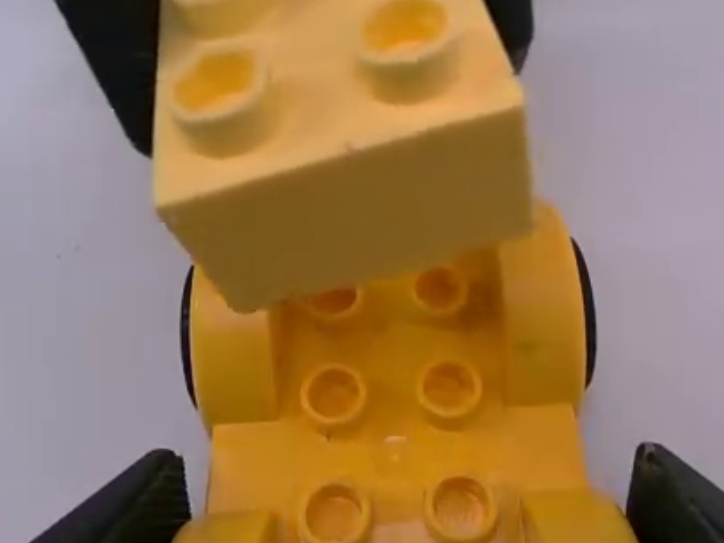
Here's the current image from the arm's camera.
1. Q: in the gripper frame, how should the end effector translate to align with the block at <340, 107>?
Adjust 0.6 centimetres to the left and 5.5 centimetres up.
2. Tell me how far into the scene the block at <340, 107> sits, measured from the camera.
I'd estimate 6.2 centimetres.
